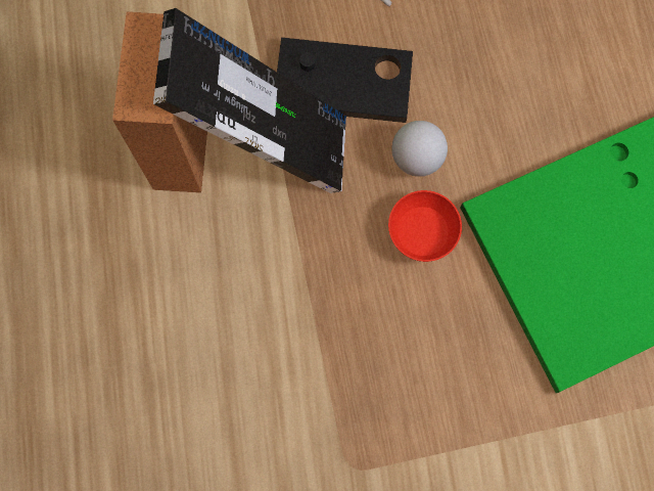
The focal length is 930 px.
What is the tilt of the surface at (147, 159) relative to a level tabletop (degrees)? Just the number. 90
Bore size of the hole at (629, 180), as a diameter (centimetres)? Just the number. 1.4
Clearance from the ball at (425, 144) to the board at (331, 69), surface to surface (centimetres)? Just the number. 1.2
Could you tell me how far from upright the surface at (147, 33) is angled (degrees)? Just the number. 90
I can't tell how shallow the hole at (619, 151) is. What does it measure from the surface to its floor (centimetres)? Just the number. 0.7
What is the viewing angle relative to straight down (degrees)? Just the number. 14
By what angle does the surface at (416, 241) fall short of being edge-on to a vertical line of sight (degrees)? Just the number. 90
